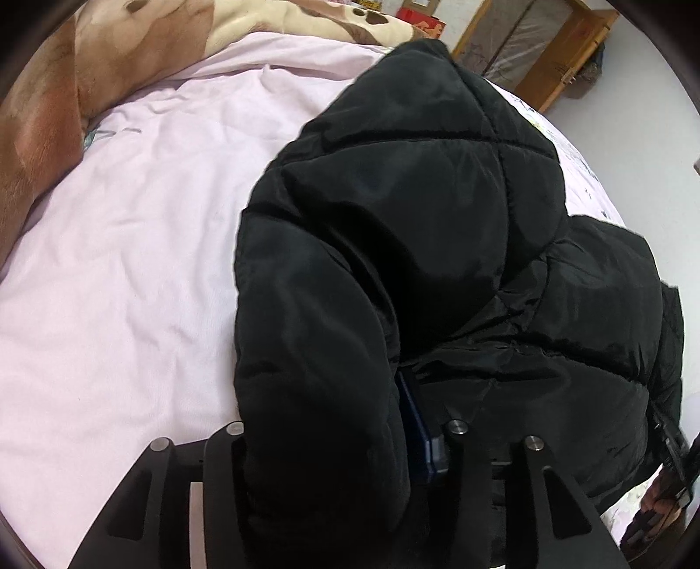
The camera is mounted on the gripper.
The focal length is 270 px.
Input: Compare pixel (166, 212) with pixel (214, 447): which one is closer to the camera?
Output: Pixel (214, 447)
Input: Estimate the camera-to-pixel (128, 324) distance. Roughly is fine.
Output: Approx. 7 in
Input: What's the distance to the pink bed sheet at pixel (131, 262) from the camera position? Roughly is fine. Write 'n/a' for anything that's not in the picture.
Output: Approx. 7 in
